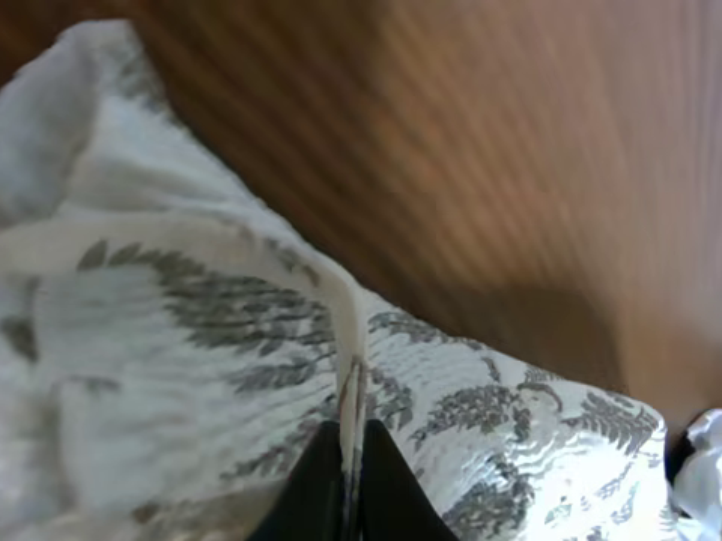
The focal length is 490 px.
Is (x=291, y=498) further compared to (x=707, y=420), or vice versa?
(x=707, y=420)

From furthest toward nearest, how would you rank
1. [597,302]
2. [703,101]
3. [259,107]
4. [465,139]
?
[597,302], [703,101], [465,139], [259,107]

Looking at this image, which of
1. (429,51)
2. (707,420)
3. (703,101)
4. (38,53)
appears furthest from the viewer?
(707,420)

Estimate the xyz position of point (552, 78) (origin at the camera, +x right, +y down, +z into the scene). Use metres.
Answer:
(0.080, -0.080, 0.207)

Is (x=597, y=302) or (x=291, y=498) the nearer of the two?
(x=291, y=498)

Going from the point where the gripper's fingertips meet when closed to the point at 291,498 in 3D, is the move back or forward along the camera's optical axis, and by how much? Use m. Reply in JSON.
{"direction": "back", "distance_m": 0.028}

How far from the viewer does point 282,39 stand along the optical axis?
0.133m

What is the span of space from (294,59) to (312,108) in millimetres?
15

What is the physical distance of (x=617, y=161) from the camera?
27.0 centimetres

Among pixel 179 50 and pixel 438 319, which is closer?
pixel 179 50

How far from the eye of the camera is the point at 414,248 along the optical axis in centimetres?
20.3

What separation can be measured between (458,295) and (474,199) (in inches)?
1.95

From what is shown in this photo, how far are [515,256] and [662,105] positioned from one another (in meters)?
0.122

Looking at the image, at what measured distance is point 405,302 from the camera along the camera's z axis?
215 mm

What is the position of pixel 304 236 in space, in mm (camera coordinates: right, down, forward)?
(-19, -12, 167)

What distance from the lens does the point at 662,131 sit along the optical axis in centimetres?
28.5

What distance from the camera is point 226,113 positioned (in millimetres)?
132

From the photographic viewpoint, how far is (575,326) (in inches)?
13.24

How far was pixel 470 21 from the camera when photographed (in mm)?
168

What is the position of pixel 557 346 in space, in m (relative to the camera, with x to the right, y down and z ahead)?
(0.131, 0.051, 0.332)

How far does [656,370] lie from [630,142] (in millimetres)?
333

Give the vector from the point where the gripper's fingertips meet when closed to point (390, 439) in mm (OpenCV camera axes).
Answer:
(10, -5, -11)

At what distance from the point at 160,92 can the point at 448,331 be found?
0.570 feet

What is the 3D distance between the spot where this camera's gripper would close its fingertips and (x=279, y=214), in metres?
0.084

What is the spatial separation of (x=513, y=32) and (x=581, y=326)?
0.225 m

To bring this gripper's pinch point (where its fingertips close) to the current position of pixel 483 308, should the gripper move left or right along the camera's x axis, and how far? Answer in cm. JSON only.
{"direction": "right", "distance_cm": 6.8}

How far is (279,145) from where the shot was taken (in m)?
0.146
